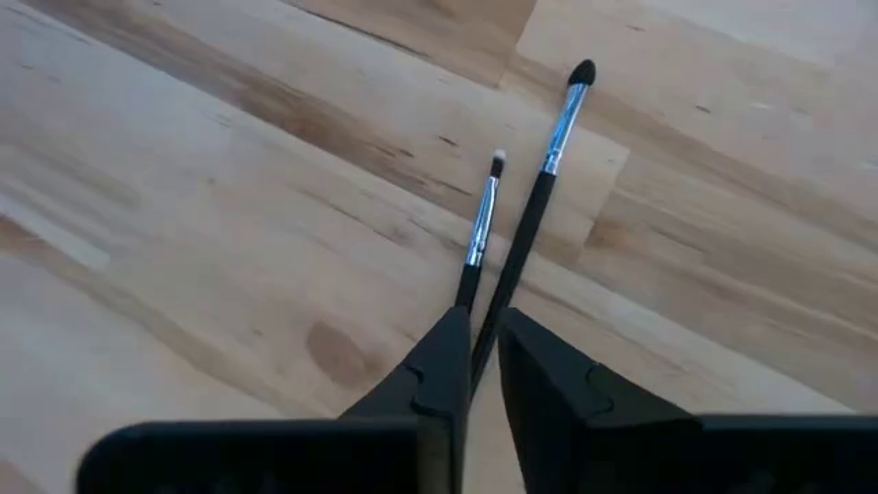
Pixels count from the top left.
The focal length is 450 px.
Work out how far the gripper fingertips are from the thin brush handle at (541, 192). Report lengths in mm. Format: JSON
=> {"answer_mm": 56}
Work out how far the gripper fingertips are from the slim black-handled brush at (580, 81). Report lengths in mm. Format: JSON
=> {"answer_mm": 88}
